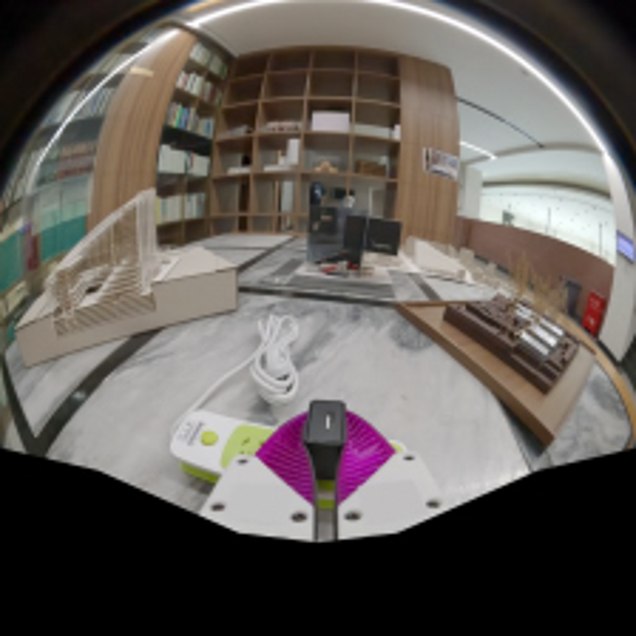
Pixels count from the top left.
If you stretched a string from the spot at pixel (282,299) straight to the spot at pixel (228,183), how long would it be?

3.17 m.

Who's closer to the camera, the spot at pixel (214,327) or the spot at pixel (364,126)?

The spot at pixel (214,327).

distance camera the spot at pixel (282,299)

0.55 m.

Can you tell if the spot at pixel (228,183) is more than 6 m away from the camera? Yes or no?

No.

